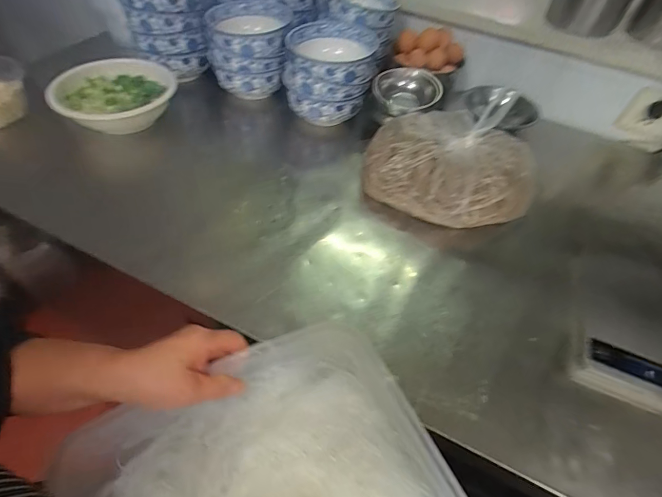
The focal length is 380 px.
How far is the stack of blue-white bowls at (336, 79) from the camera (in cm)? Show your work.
Edges: (330, 19), (330, 126)
Real size ≈ 21.2 cm
Size in pixels = 126 - 19 = 107 px
Depth = focal length · real size / size in pixels = 380 · 21.2 / 107 = 75.3 cm
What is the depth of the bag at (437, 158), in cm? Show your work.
Edges: (361, 168), (535, 166)
Real size ≈ 29.6 cm
Size in pixels = √((535 - 361)² + (168 - 166)²) = 174 px
Depth = focal length · real size / size in pixels = 380 · 29.6 / 174 = 64.6 cm
